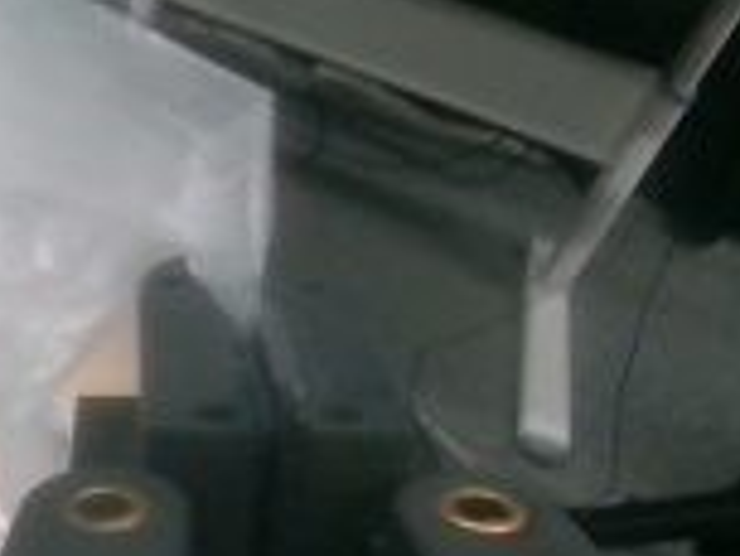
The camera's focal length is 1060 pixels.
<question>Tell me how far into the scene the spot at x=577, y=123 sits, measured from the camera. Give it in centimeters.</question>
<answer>Close to 162.7 centimeters.</answer>
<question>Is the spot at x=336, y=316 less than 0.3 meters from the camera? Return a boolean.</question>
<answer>true</answer>
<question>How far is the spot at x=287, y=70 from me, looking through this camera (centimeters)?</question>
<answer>Maybe 196.6 centimeters.</answer>
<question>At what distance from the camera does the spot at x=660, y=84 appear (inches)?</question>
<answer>Its depth is about 61.4 inches.</answer>
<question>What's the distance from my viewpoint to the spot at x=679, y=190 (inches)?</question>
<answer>Around 81.9 inches.</answer>
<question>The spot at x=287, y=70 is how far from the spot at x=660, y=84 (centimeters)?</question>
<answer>Somewhere around 68.7 centimeters.</answer>
